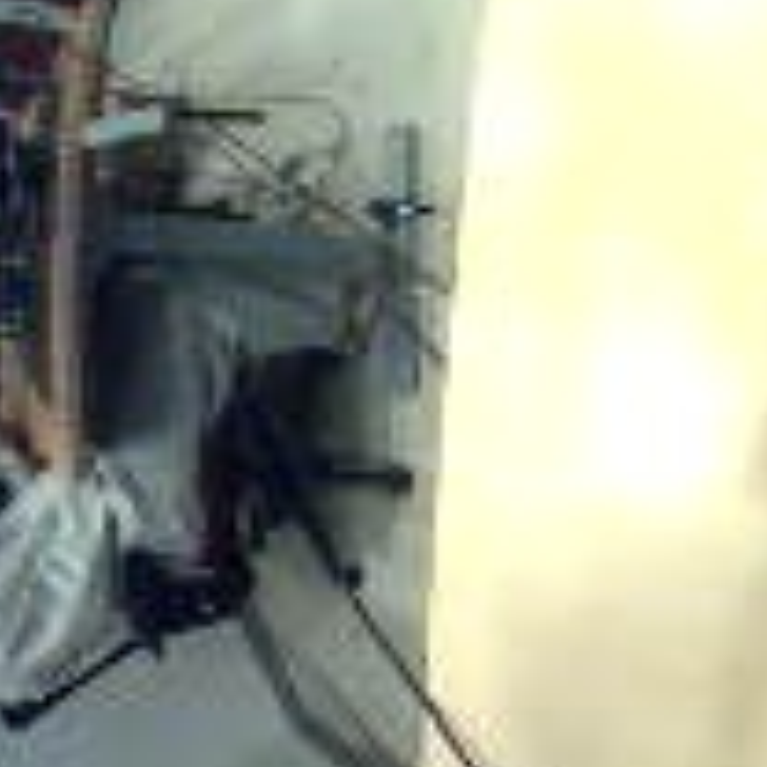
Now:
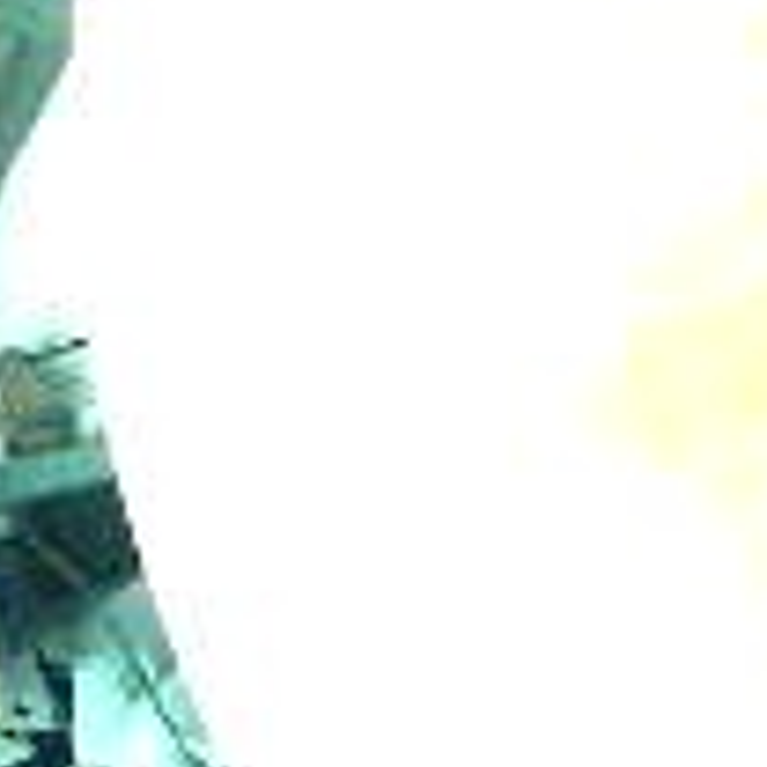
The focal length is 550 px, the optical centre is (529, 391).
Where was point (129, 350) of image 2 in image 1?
[547, 218]
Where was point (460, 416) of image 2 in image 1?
out of view
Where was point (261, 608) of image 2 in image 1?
[621, 510]
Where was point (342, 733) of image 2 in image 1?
[644, 633]
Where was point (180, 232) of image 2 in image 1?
[691, 150]
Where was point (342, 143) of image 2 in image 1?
out of view
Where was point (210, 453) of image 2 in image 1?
[637, 362]
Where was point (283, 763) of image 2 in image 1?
[532, 636]
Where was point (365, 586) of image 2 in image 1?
out of view
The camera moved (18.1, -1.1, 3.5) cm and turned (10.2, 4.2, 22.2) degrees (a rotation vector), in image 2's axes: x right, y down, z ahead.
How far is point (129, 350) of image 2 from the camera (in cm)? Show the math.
Match in image 1: (547, 218)
Lens distortion: too large to triangulate
Estimated depth ≈ 25.9 cm
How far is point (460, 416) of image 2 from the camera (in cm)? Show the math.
Match in image 1: out of view, so can't triangulate
Estimated depth ≈ 16.7 cm
